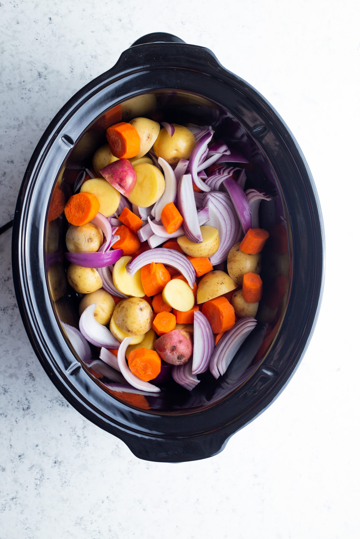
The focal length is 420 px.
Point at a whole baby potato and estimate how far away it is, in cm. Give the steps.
Location: (242, 263)
Edge pixels: (228, 261), (260, 267)
Span in pixels = √((260 - 228)² + (267 - 261)²) = 33 px
Real span ≈ 3.2 cm
Distance from the camera = focal length · real span / span in pixels = 420 · 3.2 / 33 = 40.7 cm
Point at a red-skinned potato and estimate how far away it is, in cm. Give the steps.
Location: (120, 175)
Edge pixels: (109, 164), (132, 189)
Span in pixels = √((132 - 109)² + (189 - 164)²) = 34 px
Real span ≈ 3.1 cm
Distance from the camera = focal length · real span / span in pixels = 420 · 3.1 / 34 = 38.3 cm
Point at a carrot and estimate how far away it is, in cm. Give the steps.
Location: (219, 314)
Edge pixels: (212, 299), (227, 330)
Span in pixels = √((227 - 212)² + (330 - 299)²) = 34 px
Real span ≈ 3.2 cm
Distance from the camera = focal length · real span / span in pixels = 420 · 3.2 / 34 = 39.5 cm
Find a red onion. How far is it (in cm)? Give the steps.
Location: (163, 259)
Edge pixels: (132, 258), (193, 267)
Span in pixels = √((193 - 132)² + (267 - 258)²) = 62 px
Real span ≈ 5.9 cm
Distance from the camera = focal length · real span / span in pixels = 420 · 5.9 / 62 = 40.0 cm
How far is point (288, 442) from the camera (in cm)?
47.8
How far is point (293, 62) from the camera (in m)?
0.462
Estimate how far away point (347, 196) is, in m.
0.479
